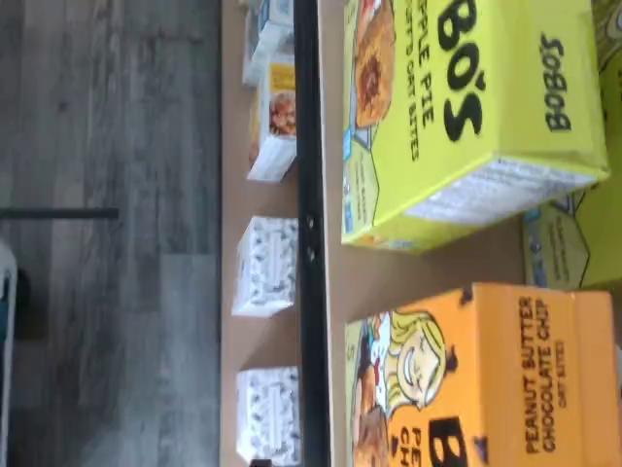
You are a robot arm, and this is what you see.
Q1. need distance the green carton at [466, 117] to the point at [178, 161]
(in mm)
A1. about 914 millimetres

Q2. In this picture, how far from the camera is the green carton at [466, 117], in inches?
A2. about 8.4 inches

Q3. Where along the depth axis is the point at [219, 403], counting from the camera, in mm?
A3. about 991 millimetres

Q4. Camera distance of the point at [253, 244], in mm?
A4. about 801 millimetres

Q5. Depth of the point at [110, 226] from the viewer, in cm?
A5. about 101.2 centimetres

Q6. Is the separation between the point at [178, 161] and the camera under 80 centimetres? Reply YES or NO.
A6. NO

